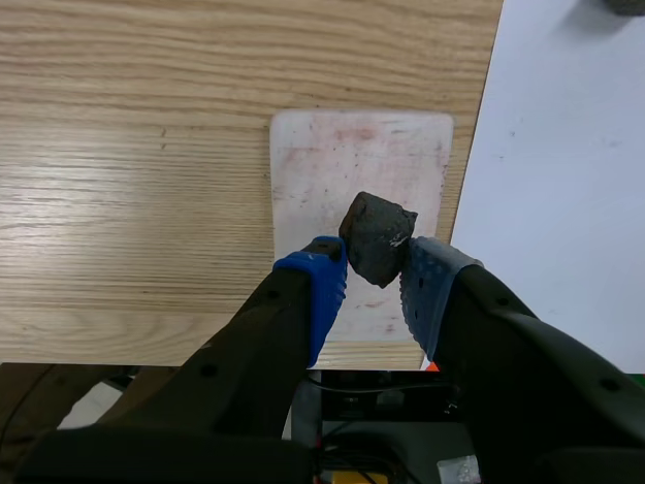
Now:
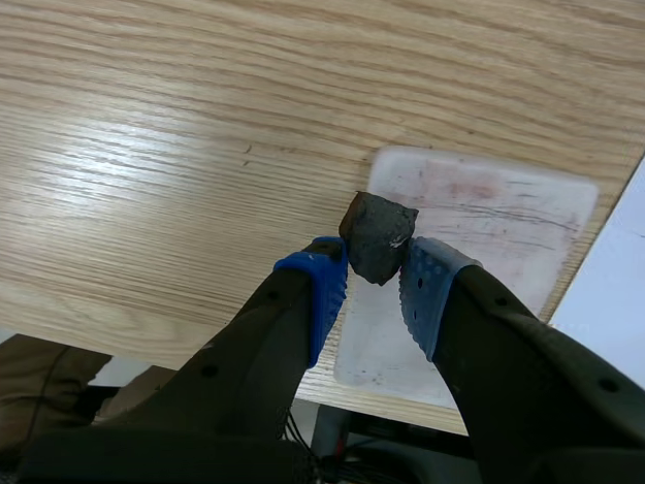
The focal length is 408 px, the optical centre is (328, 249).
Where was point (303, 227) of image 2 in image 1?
[224, 197]
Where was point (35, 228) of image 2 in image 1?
out of view
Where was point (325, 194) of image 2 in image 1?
[238, 163]
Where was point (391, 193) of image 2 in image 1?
[290, 148]
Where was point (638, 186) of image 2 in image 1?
[486, 115]
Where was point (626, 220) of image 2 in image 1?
[486, 145]
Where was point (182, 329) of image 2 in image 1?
[131, 321]
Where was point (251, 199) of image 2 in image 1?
[173, 179]
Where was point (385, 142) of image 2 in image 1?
[279, 109]
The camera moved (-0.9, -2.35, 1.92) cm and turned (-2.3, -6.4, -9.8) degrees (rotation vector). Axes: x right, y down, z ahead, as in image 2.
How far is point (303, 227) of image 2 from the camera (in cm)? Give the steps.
Match in image 1: (224, 197)
Lens distortion: small
Without the rotation = (224, 197) rotated by (2.3, 6.4, 9.8) degrees = (282, 169)
Shift in y = 169 - 227 = -58 px
Pixels from centre = 169 - 249 = -80 px
Depth = (focal length * move down - pixels from centre * move ahead) / shift = (408 * (-2.35) - (-80) * 1.92) / (-58) = (-958.8 - (-153.6)) / (-58) = -805.2 / (-58) = 13.9 cm
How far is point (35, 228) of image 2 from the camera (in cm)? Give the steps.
Match in image 1: out of view, so can't triangulate
Estimated depth: about 15.7 cm
